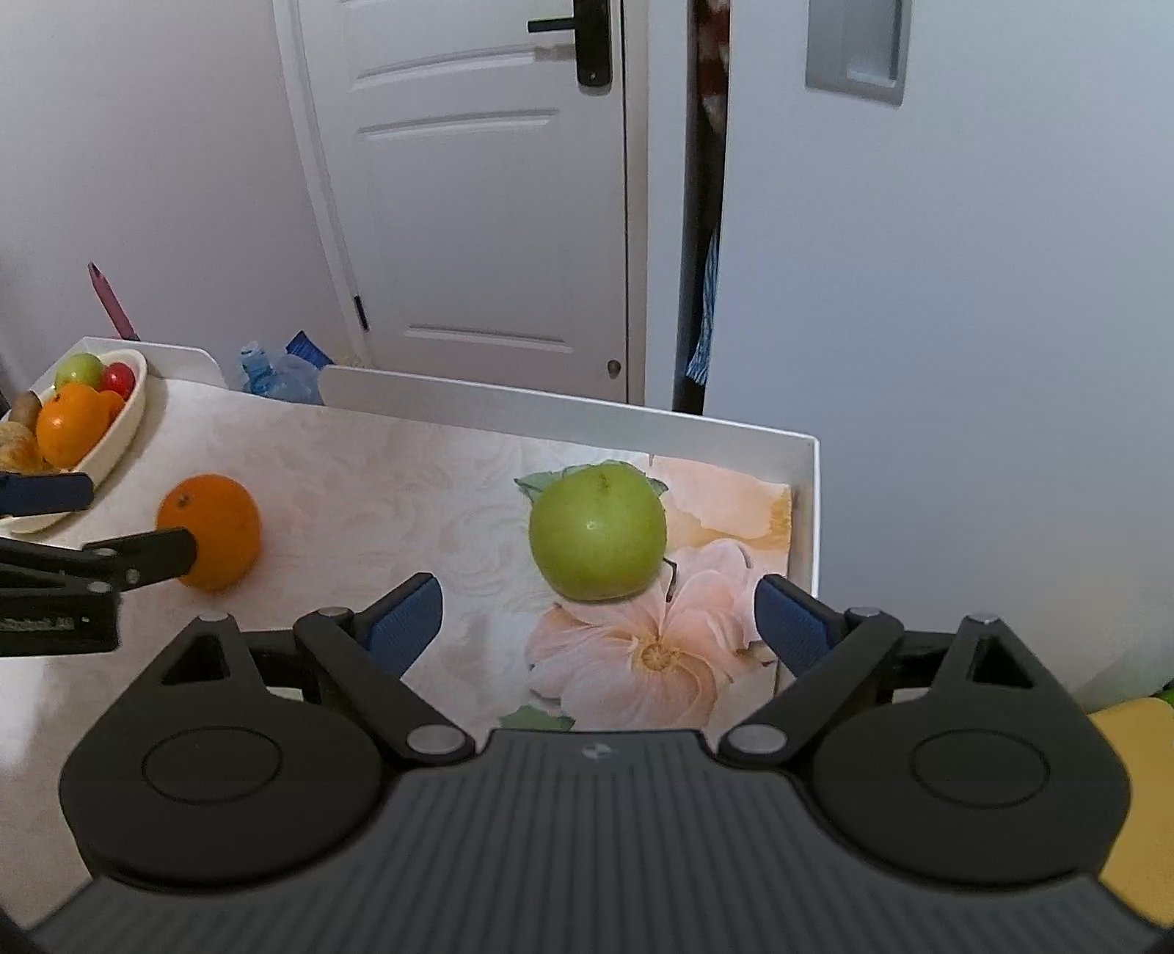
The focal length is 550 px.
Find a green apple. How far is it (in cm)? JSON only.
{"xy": [596, 525], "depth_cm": 19.0}
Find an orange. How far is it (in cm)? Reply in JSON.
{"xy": [218, 511], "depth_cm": 20.5}
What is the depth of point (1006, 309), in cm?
22.2
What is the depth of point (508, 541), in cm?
23.8
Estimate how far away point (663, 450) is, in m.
0.253
